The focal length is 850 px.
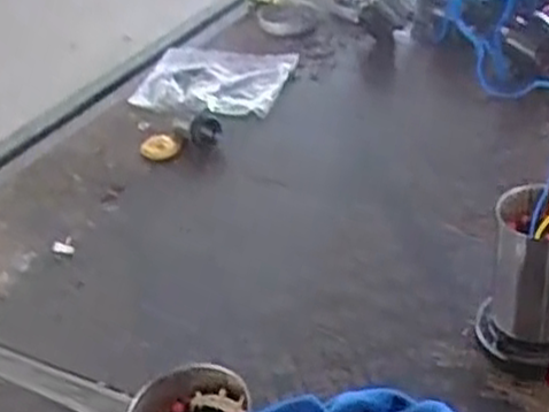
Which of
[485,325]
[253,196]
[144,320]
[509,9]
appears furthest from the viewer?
[509,9]

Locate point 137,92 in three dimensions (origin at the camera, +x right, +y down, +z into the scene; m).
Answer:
(-0.227, -0.189, 1.479)

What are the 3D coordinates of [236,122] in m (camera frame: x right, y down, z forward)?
(-0.059, -0.130, 1.359)

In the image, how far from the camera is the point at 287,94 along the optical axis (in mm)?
1428

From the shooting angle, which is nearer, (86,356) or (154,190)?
(86,356)

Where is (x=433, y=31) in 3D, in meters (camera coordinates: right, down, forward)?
(0.287, -0.314, 1.532)

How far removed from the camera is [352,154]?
1.293 metres

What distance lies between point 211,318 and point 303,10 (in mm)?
859

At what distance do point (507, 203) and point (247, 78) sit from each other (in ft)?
2.437

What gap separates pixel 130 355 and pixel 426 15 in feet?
3.002

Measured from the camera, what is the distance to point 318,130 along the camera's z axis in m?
1.337

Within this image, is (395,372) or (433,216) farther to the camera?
(433,216)

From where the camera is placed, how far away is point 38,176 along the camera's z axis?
51.13 inches

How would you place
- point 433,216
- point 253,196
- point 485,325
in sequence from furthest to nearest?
point 253,196, point 433,216, point 485,325

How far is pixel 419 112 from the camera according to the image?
1.362 meters

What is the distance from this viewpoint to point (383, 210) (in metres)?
1.134

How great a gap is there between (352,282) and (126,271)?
279 mm

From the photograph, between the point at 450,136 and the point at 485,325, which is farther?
the point at 450,136

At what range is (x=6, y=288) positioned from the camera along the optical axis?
42.50 inches

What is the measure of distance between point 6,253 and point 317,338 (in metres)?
0.444

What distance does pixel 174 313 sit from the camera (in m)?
0.995

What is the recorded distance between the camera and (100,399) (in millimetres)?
914

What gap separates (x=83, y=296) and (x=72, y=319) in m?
0.038
